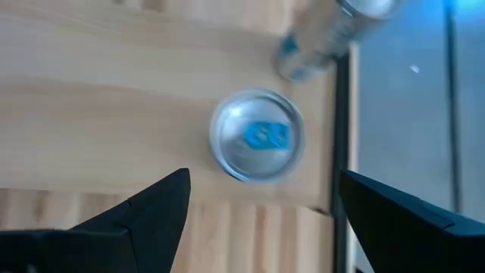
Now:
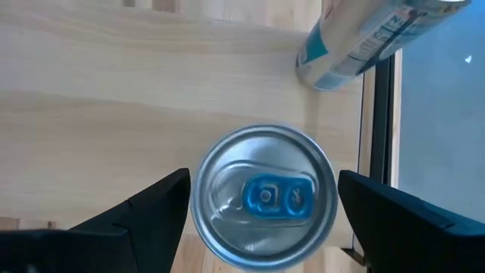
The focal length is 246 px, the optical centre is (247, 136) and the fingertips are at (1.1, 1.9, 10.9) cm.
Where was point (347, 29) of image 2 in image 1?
[313, 32]
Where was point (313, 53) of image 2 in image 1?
[287, 50]
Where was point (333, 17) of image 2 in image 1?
[302, 23]
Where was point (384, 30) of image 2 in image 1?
[336, 33]
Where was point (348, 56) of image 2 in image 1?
[313, 52]
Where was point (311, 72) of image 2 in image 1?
[285, 66]
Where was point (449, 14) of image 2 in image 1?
[373, 25]
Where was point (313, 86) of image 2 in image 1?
[287, 77]
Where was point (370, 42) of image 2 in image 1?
[327, 42]
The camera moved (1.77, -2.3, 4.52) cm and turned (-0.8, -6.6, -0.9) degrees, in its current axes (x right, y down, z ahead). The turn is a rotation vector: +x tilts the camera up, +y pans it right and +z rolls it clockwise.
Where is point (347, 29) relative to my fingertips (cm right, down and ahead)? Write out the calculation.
In image 1: (313, 32)
Lens distortion: small
Without the rotation = (313, 32) rotated by (0.8, 6.6, 0.9) degrees = (347, 25)
Disparity in y = 25 - 29 = -4 px, too small to triangulate
Depth ≈ 14.0 cm
Right of the camera = (x - centre x) * depth / focal length = (347 - 247) * 14.0 / 246 = 5.7 cm
Down from the camera = (y - centre y) * depth / focal length = (29 - 136) * 14.0 / 246 = -6.1 cm
Offset = (right, down, depth) - fingertips = (5.7, -6.1, 14.0) - (1.1, 1.9, 10.9) = (4.6, -8.0, 3.1) cm
Would closing now pinch that exact spot? no
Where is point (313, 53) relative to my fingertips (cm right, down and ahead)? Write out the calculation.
In image 1: (287, 50)
Lens distortion: small
Without the rotation = (287, 50) rotated by (0.8, 6.6, 0.9) degrees = (318, 45)
Disparity in y = 45 - 53 = -8 px, too small to triangulate
Depth ≈ 18.6 cm
Right of the camera = (x - centre x) * depth / focal length = (313 - 247) * 18.6 / 246 = 5.0 cm
Down from the camera = (y - centre y) * depth / focal length = (53 - 136) * 18.6 / 246 = -6.3 cm
Offset = (right, down, depth) - fingertips = (5.0, -6.3, 18.6) - (1.1, 1.9, 10.9) = (3.9, -8.2, 7.7) cm
Would closing now pinch that exact spot? no
